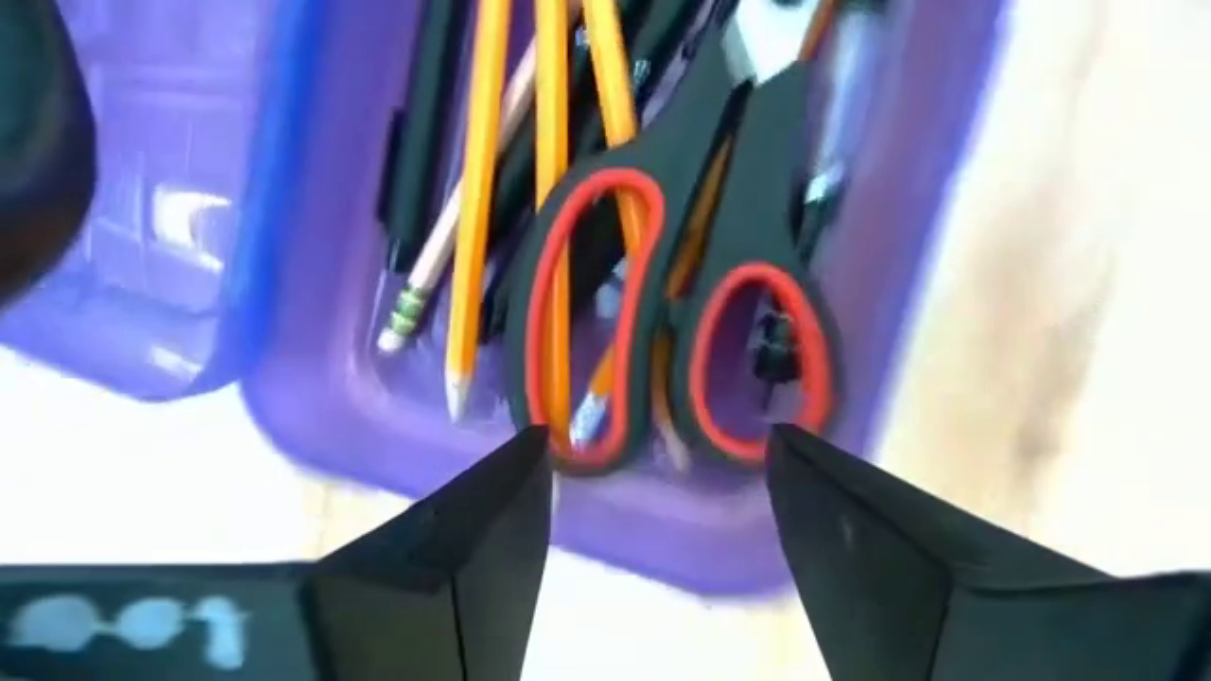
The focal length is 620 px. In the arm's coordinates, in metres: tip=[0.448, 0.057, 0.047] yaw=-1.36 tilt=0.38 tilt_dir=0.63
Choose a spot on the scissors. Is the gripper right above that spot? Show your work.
Scissors: pixel (684, 324)
Spot straight below the gripper: (674, 433)
Error right in the image ≈ 0.003 m
Error up in the image ≈ 0.024 m
Image right, in the arm's axes = (cos(yaw), sin(yaw)) = (cos(-1.36), sin(-1.36)) = (0.209, -0.978)
Image up, in the arm's axes = (-sin(yaw), cos(yaw)) = (0.978, 0.209)
Move = error right × image right + error up × image up = 0.003 × (0.209, -0.978) + 0.024 × (0.978, 0.209) = (0.024, 0.002) m
Target = tip + move = (0.448, 0.057) + (0.024, 0.002) = (0.472, 0.059) m
Distance to move = √(0.024² + 0.002²) = 0.024 m
Lined up (within 0.02 m)? 0.024 ≥ 0.02, so no
